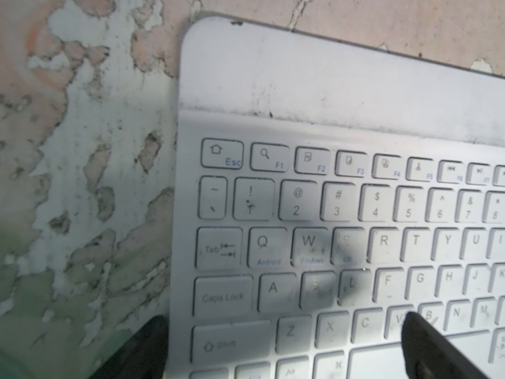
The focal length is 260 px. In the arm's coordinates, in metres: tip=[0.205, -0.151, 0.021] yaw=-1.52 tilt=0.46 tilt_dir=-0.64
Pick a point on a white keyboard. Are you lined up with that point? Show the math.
White keyboard: at (342, 223)
Where the gripper would land: (281, 295)
Error right in the picture ≈ 0.026 m
Error up in the picture ≈ 0.025 m
Picture right, in the arm's axes = (cos(yaw), sin(yaw)) = (cos(-1.52), sin(-1.52)) = (0.051, -0.999)
Picture up, in the arm's axes = (-sin(yaw), cos(yaw)) = (0.999, 0.051)
Move = error right * picture right + error up * picture up = 0.026 * (0.051, -0.999) + 0.025 * (0.999, 0.051) = (0.026, -0.025) m
Target = tip + move = (0.205, -0.151) + (0.026, -0.025) = (0.231, -0.176) m
Length of the move = sqrt(0.026^2 + (-0.025)^2) = 0.036 m
Lined up (within 0.02 m)? 0.036 >= 0.02, so no
